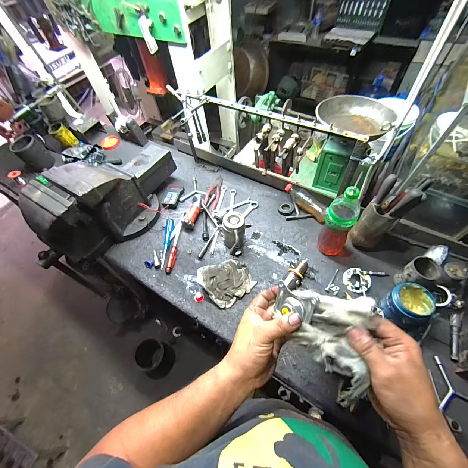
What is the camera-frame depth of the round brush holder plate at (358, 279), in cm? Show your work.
Edge pixels: (342, 281), (371, 281)
Actual size across the line of sight ≈ 8.8 cm
Apparent size = 371 - 342 = 29 px
Focal length ≈ 240 px
Distance = focal length · actual size / apparent size = 240 · 8.8 / 29 = 72.8 cm
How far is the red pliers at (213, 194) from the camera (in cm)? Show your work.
Edge pixels: (218, 177), (207, 207)
Actual size across the line of sight ≈ 13.1 cm
Apparent size = √((218 - 207)² + (207 - 177)²) = 32 px
Distance = focal length · actual size / apparent size = 240 · 13.1 / 32 = 98.2 cm
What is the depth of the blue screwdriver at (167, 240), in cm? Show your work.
Edge pixels: (170, 218), (161, 269)
Actual size across the line of sight ≈ 18.4 cm
Apparent size = √((170 - 161)² + (269 - 218)²) = 52 px
Distance = focal length · actual size / apparent size = 240 · 18.4 / 52 = 84.9 cm
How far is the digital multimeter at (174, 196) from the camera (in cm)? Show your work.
Edge pixels: (179, 186), (168, 208)
Actual size across the line of sight ≈ 10.3 cm
Apparent size = √((179 - 168)² + (208 - 186)²) = 25 px
Distance = focal length · actual size / apparent size = 240 · 10.3 / 25 = 98.9 cm
